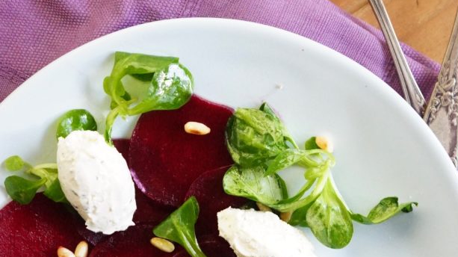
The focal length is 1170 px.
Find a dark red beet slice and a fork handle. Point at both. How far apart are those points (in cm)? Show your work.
Dark red beet slice: at (177, 149), depth ≈ 51.6 cm
Fork handle: at (456, 54), depth ≈ 54.6 cm
Difference across the image ≈ 13.6 cm
Depth difference = 54.6 - 51.6 = 3.0 cm
Straight-line distance = √(difference across the image² + depth difference²) = √(13.6² + 3.0²) = 13.9 cm
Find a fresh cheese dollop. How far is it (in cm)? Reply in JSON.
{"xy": [269, 246], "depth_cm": 48.9}
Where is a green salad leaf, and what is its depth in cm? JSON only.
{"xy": [145, 86], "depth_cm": 51.5}
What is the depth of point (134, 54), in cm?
51.2
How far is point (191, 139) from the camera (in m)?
0.516
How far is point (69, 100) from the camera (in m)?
0.520
